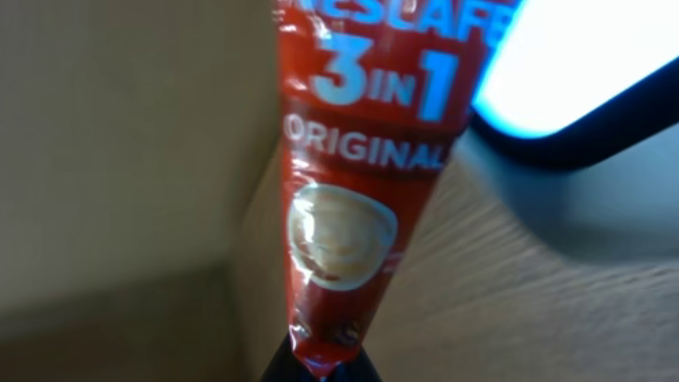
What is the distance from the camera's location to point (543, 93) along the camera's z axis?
14.7cm

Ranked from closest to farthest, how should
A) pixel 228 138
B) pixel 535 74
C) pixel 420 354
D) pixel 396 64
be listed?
pixel 396 64 → pixel 535 74 → pixel 420 354 → pixel 228 138

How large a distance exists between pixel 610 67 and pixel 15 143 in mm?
328

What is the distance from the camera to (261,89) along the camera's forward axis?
12.45 inches

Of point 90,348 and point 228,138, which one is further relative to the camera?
point 90,348

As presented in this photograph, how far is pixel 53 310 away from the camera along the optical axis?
67.5cm

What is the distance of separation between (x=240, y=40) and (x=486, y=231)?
0.580 ft

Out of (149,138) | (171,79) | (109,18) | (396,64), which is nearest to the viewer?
(396,64)

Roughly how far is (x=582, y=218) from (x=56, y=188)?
14.93 inches

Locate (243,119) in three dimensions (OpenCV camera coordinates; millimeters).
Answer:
(-77, -57, 349)

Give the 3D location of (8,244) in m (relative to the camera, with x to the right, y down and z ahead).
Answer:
(-0.331, 0.054, 0.428)

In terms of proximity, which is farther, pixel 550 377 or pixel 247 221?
pixel 247 221

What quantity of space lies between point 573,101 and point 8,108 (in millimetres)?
286

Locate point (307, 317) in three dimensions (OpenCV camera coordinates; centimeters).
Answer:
(-0.5, 2.0, 7.0)

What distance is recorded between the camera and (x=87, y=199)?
396 millimetres

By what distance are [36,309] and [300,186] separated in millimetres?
762

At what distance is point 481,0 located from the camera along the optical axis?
50mm

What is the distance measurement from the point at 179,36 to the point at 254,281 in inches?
15.36

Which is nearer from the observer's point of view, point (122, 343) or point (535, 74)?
point (535, 74)

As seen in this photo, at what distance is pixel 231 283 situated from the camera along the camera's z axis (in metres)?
0.727

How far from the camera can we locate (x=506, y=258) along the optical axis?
17.3 centimetres

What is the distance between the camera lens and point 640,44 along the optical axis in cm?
11.6

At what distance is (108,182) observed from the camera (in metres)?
0.374
